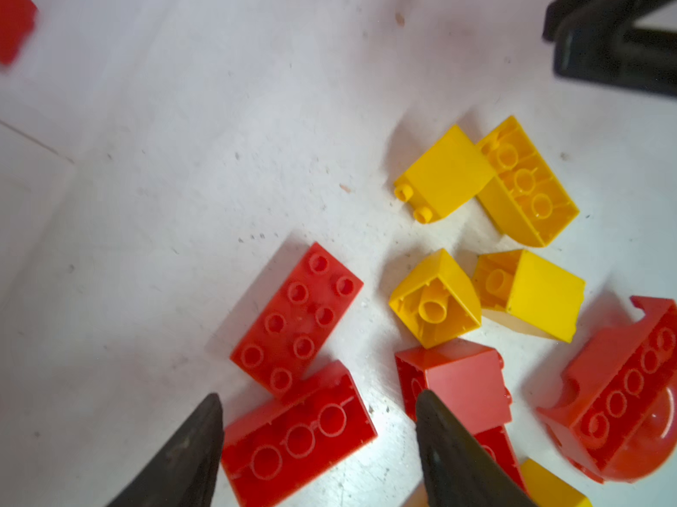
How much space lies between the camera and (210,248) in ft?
0.476

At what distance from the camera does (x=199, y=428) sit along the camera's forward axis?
0.245 feet

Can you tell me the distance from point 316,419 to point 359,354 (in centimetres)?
4.0

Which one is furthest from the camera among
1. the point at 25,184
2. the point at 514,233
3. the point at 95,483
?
the point at 514,233

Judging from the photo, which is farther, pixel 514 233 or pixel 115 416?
pixel 514 233

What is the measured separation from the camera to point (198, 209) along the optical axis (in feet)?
0.476

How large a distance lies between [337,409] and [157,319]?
0.096m

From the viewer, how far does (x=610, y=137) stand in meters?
0.214

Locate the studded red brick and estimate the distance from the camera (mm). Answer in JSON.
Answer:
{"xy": [297, 318], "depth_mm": 135}

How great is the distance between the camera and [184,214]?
5.64 inches

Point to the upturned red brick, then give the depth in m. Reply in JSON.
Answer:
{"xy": [299, 434], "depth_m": 0.130}

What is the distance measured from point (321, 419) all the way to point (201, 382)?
0.061m

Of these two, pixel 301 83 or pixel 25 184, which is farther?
pixel 301 83

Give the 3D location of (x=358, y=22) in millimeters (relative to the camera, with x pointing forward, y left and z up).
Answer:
(177, -12, 133)

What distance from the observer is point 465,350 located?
149 millimetres

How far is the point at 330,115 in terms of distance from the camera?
0.167 meters

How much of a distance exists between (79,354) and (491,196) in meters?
0.226

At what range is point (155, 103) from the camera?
14.4 cm

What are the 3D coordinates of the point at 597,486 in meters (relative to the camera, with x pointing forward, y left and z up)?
(0.187, -0.152, -0.129)
